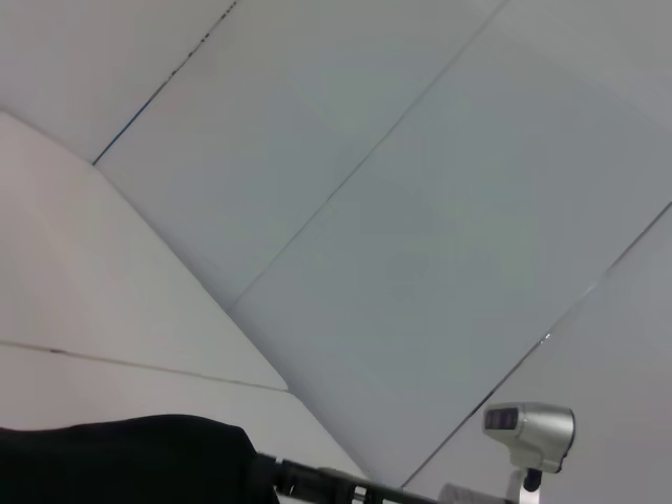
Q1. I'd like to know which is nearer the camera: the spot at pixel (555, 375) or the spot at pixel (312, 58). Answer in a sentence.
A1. In the depth comparison of the spot at pixel (555, 375) and the spot at pixel (312, 58), the closer one is the spot at pixel (555, 375).

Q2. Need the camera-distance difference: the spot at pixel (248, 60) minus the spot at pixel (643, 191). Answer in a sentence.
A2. How much farther the spot at pixel (248, 60) is than the spot at pixel (643, 191) from the camera: 23.9 centimetres.

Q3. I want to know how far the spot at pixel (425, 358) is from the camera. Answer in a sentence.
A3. Relative to the camera, the spot at pixel (425, 358) sits at a depth of 85.7 centimetres.

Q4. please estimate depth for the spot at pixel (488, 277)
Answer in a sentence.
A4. The depth at the spot at pixel (488, 277) is 85.0 centimetres.

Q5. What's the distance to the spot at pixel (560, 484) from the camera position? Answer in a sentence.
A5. The image puts the spot at pixel (560, 484) at a depth of 76.8 centimetres.

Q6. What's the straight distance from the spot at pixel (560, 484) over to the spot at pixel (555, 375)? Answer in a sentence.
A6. The distance from the spot at pixel (560, 484) to the spot at pixel (555, 375) is 12.8 centimetres.

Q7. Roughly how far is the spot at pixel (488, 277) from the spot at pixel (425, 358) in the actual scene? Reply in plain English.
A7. Straight-line distance, the spot at pixel (488, 277) to the spot at pixel (425, 358): 13.7 centimetres.

